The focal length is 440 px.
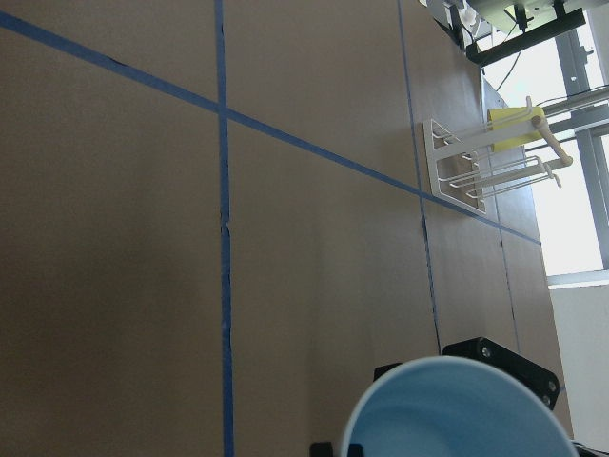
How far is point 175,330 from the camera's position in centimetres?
31.3

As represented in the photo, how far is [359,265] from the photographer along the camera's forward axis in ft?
1.684

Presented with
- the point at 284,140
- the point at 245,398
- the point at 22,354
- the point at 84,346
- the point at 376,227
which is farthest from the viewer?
the point at 376,227

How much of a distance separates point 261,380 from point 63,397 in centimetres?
15.6

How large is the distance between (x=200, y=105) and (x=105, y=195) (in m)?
0.122

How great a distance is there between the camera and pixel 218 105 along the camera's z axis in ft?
1.263

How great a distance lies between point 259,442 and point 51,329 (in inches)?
7.29

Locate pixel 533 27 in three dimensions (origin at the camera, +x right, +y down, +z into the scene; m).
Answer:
(0.615, -0.549, 1.187)

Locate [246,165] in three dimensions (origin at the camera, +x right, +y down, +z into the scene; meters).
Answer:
(-0.052, -0.059, 0.399)

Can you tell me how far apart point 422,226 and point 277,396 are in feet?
1.266

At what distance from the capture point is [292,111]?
0.467 metres

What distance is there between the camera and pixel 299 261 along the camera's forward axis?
0.431 meters

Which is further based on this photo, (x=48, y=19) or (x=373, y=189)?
(x=373, y=189)

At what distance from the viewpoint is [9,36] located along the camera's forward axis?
0.860 ft

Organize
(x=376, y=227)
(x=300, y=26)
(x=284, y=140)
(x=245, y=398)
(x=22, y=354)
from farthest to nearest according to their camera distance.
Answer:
(x=376, y=227) > (x=300, y=26) > (x=284, y=140) > (x=245, y=398) > (x=22, y=354)

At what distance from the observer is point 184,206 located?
13.30 inches

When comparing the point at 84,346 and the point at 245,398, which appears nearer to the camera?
the point at 84,346

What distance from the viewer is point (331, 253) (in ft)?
1.560

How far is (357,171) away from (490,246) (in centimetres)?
49.4

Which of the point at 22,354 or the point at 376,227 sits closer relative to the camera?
the point at 22,354

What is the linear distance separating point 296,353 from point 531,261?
97.0cm

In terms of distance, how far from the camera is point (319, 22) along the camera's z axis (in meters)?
0.544

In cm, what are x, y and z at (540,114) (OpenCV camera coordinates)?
(36.2, -17.9, 68.0)
